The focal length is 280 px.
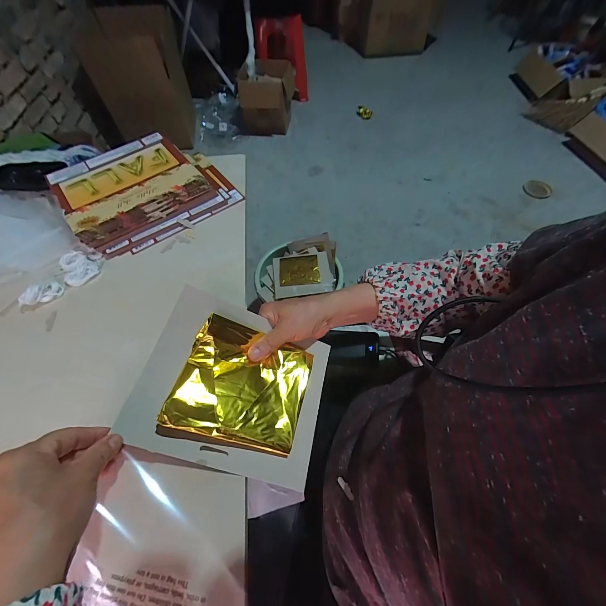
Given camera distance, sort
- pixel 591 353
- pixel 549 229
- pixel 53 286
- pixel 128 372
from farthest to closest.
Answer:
pixel 53 286 → pixel 128 372 → pixel 549 229 → pixel 591 353

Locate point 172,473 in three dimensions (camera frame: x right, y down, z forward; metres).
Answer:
(-0.127, 0.166, 0.273)

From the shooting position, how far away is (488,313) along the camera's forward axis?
0.905 ft

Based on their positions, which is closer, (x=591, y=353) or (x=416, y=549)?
(x=591, y=353)

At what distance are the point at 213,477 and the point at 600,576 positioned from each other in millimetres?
275

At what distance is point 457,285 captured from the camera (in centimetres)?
37.6

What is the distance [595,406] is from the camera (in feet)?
0.567

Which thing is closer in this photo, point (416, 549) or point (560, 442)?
point (560, 442)

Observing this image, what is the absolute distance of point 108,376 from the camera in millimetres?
326

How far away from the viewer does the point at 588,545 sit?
0.156 meters

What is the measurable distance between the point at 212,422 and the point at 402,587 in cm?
22.8

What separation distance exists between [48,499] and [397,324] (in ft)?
1.182

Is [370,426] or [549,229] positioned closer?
[549,229]

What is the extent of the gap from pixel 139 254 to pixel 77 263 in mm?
80

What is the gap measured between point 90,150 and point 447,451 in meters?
1.350

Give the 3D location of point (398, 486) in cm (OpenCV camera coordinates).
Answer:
(9.4, 18.1, 27.8)

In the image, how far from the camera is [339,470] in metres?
0.372

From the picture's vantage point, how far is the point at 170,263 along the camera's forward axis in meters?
0.400

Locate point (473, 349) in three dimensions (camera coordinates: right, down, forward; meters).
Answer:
(0.156, 0.043, 0.258)

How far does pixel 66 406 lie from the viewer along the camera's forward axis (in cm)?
30.7

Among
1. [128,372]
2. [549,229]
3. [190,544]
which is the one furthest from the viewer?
[128,372]

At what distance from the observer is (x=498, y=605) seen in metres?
0.166

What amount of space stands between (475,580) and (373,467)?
12.8 cm
